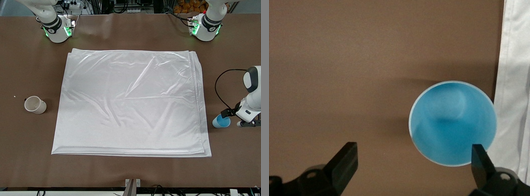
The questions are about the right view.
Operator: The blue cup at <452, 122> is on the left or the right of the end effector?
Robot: right
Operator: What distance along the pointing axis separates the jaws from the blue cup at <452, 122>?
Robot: 8.4 centimetres
